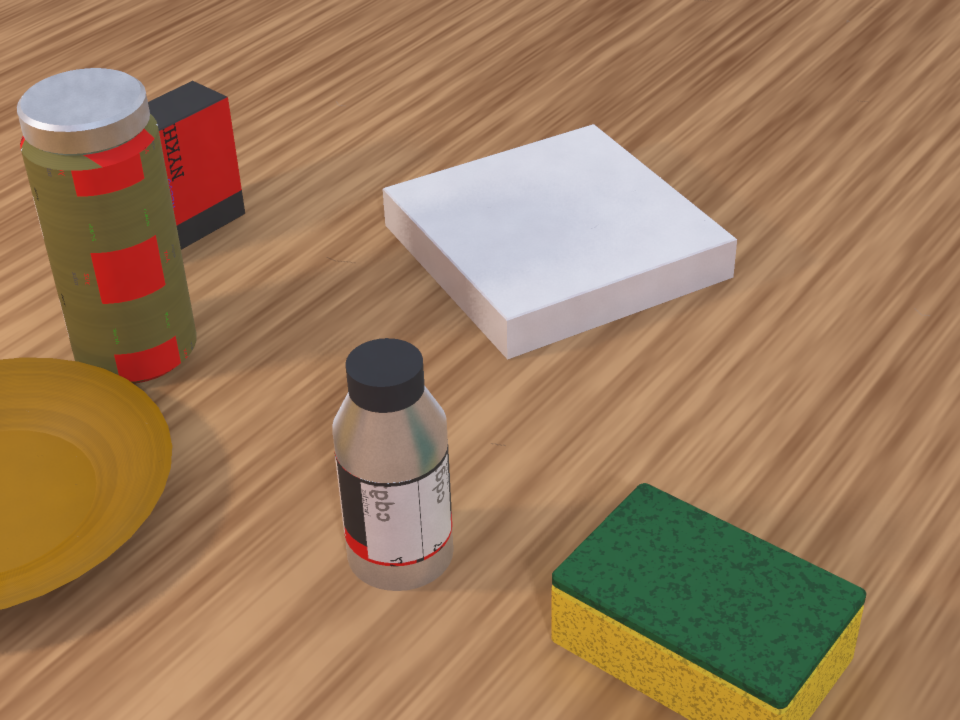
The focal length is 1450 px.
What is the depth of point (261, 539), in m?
0.634
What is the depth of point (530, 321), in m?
0.719
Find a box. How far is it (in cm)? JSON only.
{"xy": [556, 238], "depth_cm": 76.4}
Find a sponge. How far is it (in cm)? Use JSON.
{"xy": [704, 613], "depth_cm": 54.3}
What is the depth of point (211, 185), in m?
0.807
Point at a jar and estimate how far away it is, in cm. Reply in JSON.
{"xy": [108, 221], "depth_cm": 65.4}
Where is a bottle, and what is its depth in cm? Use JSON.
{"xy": [393, 469], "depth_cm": 56.5}
